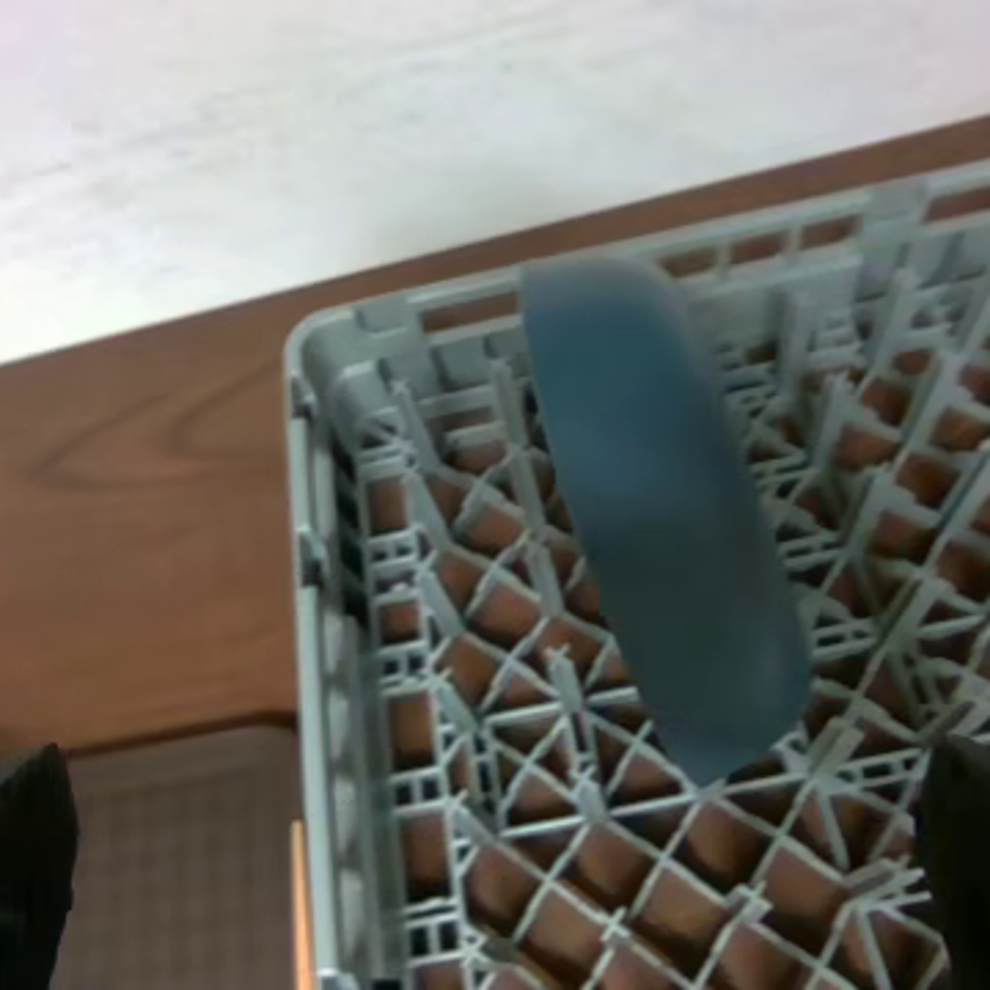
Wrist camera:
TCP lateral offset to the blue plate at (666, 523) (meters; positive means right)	+0.043
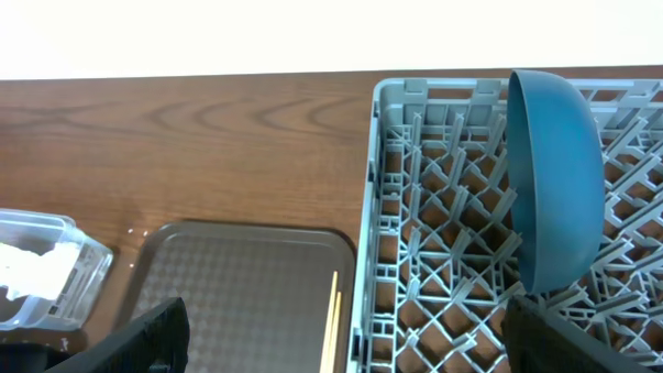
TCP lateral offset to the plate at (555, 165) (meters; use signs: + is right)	+0.136
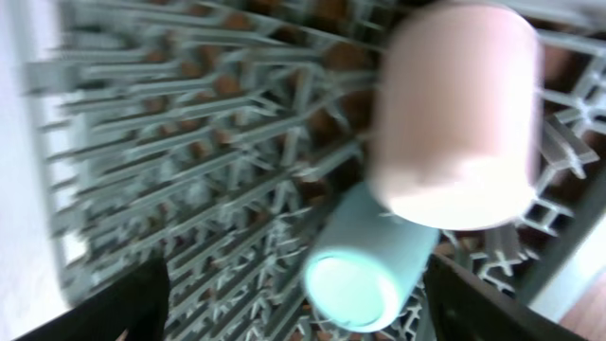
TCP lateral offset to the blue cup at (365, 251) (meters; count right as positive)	+0.033
